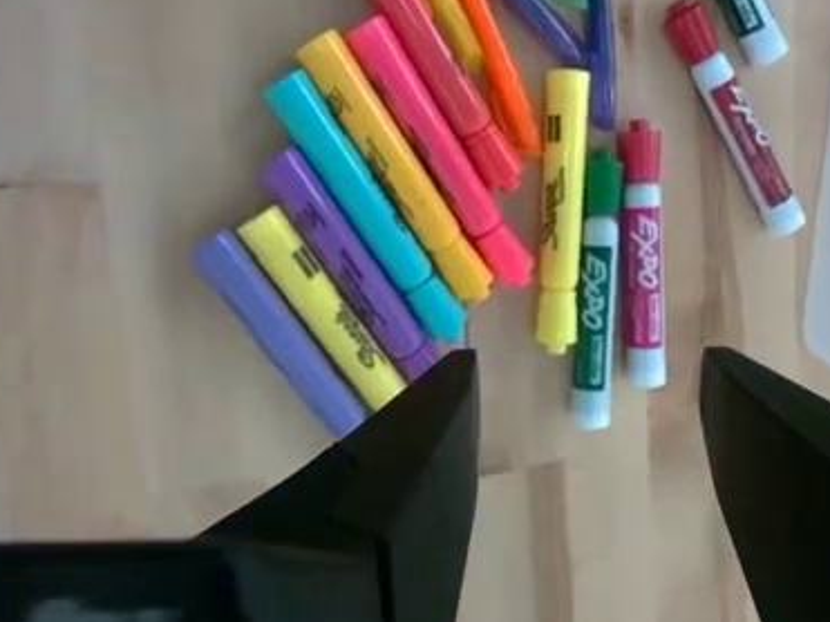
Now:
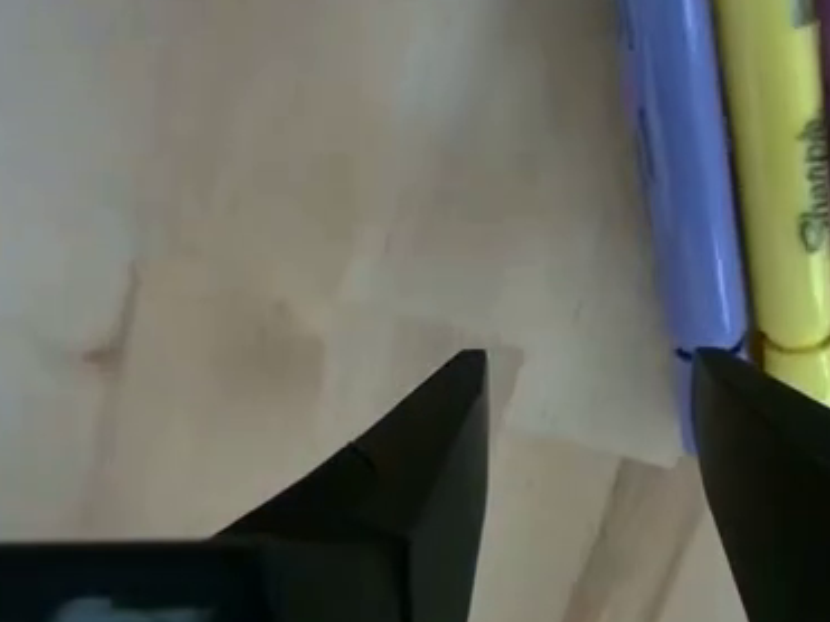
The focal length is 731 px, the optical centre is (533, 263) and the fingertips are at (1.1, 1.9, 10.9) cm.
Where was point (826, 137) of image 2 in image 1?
[353, 314]
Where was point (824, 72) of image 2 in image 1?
[337, 288]
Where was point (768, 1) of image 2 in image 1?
[292, 270]
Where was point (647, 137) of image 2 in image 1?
[270, 352]
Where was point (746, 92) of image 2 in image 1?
[304, 312]
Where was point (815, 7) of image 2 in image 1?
[318, 264]
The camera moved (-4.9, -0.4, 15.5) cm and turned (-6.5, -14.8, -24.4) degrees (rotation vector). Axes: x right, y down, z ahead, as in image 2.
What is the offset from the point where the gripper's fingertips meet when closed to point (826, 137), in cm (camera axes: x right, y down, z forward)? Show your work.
Match in image 1: (353, 314)
Lens distortion: small
Without the rotation = (353, 314) rotated by (6.5, 14.8, 24.4) degrees = (552, 195)
Parallax in x = 552 - 826 = -274 px
Pixels from centre = 552 - 533 = 19 px
Depth = (focal length * move right - pixels from centre * move ahead) / parallax = (731 * (-4.9) - 19 * 15.5) / (-274) = (-3581.9 - 294.5) / (-274) = -3876.4 / (-274) = 14.1 cm
Right of the camera = (x - centre x) * depth / focal length = (826 - 533) * 14.1 / 731 = 5.7 cm
Down from the camera = (y - centre y) * depth / focal length = (137 - 263) * 14.1 / 731 = -2.4 cm
Offset = (right, down, depth) - fingertips = (5.7, -2.4, 14.1) - (1.1, 1.9, 10.9) = (4.6, -4.3, 3.2) cm
Between the fingers? no
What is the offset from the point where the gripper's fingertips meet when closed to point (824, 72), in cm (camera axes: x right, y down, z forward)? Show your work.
Match in image 1: (337, 288)
Lens distortion: small
Without the rotation = (337, 288) rotated by (6.5, 14.8, 24.4) degrees = (549, 165)
Parallax in x = 549 - 824 = -275 px
Pixels from centre = 549 - 533 = 16 px
Depth = (focal length * move right - pixels from centre * move ahead) / parallax = (731 * (-4.9) - 16 * 15.5) / (-275) = (-3581.9 - 248) / (-275) = -3829.9 / (-275) = 13.9 cm
Right of the camera = (x - centre x) * depth / focal length = (824 - 533) * 13.9 / 731 = 5.5 cm
Down from the camera = (y - centre y) * depth / focal length = (72 - 263) * 13.9 / 731 = -3.6 cm
Offset = (right, down, depth) - fingertips = (5.5, -3.6, 13.9) - (1.1, 1.9, 10.9) = (4.4, -5.5, 3.0) cm
Between the fingers? no
